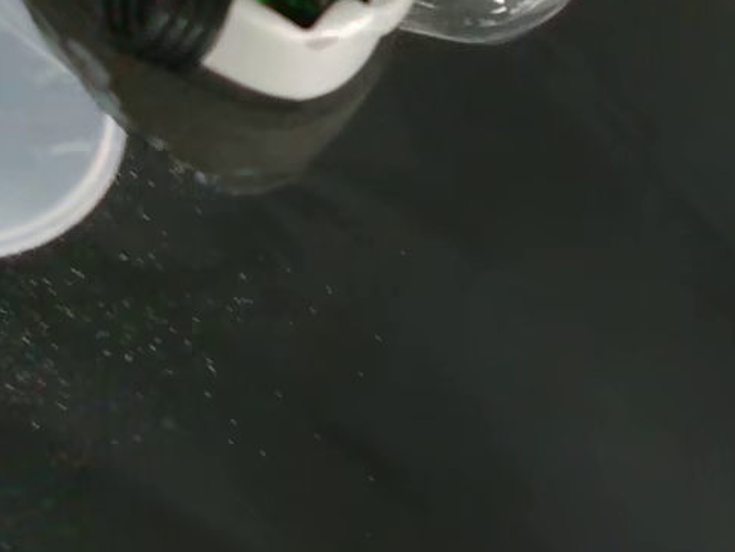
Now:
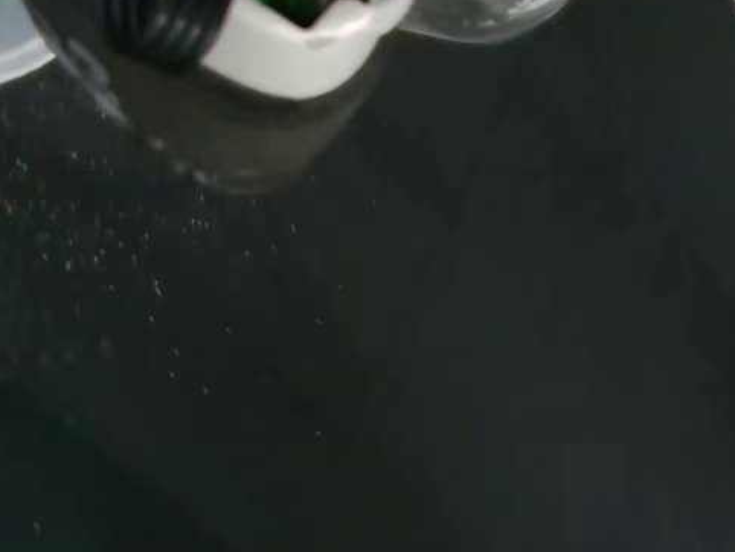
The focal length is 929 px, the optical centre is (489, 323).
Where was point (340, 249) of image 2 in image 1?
[375, 303]
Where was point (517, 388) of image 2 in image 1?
[560, 410]
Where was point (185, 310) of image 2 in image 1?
[237, 382]
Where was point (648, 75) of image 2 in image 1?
[661, 84]
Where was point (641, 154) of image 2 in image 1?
[661, 164]
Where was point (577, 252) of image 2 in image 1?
[606, 270]
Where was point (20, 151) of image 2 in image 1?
[74, 260]
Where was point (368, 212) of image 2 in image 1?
[398, 264]
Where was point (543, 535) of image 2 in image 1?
[601, 550]
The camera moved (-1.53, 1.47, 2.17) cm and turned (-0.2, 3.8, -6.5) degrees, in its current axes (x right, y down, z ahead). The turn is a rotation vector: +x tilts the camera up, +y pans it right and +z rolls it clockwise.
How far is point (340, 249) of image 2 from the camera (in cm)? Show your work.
Same point in image 1: (375, 303)
Lens distortion: small
With the camera's turn undone = (375, 303) rotated by (0.2, -3.8, 6.5) degrees = (315, 283)
Disparity in y = 283 − 249 = 34 px
Pixels from centre = 283 − 323 = -40 px
Depth = (focal length × move down − pixels from centre × move ahead) ÷ disparity = (929 × 1.47 − (-40) × 2.17) ÷ 34 = (1365.63 − (-86.8)) ÷ 34 = 1452.43 ÷ 34 = 42.7 cm
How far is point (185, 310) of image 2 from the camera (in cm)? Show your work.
Same point in image 1: (237, 382)
Lens distortion: small
With the camera's turn undone = (237, 382) rotated by (0.2, -3.8, 6.5) degrees = (165, 347)
Disparity in y = 347 − 310 = 37 px
Pixels from centre = 347 − 323 = 24 px
Depth = (focal length × move down − pixels from centre × move ahead) ÷ disparity = (929 × 1.47 − 24 × 2.17) ÷ 37 = (1365.63 − 52.08) ÷ 37 = 1313.55 ÷ 37 = 35.5 cm
